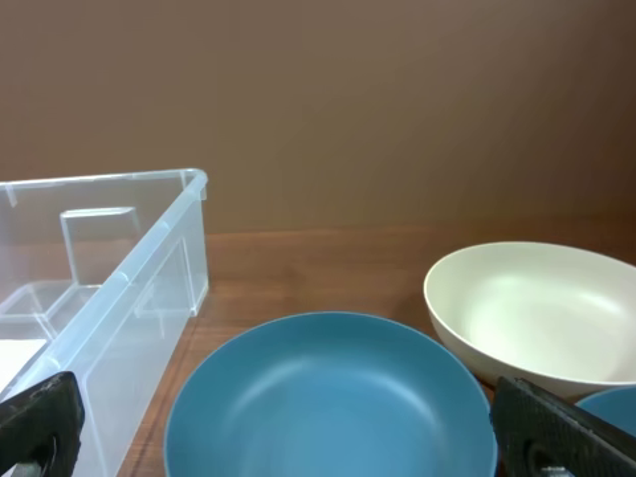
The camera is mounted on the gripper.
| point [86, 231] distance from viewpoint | 49.0 cm |
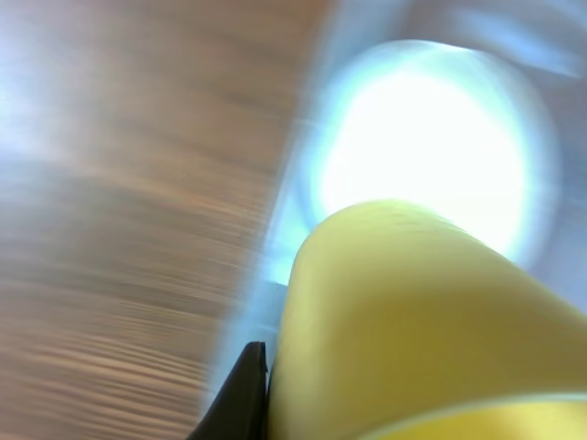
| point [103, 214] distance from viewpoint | 30.8 cm |
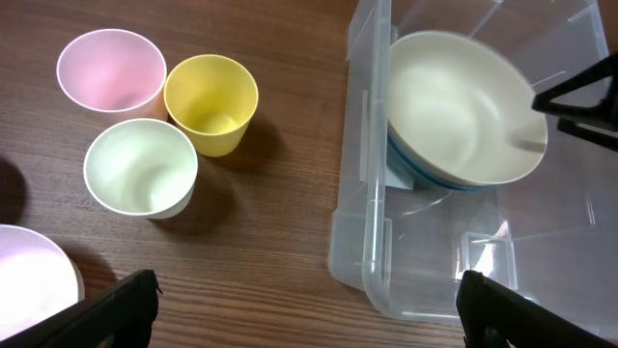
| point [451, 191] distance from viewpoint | 39.7 cm |
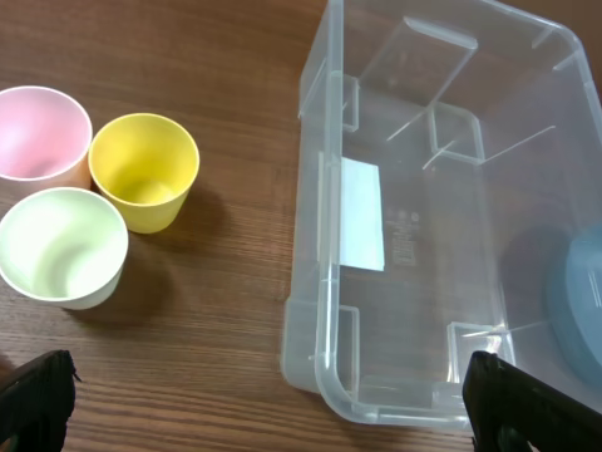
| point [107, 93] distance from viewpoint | 38.6 cm |
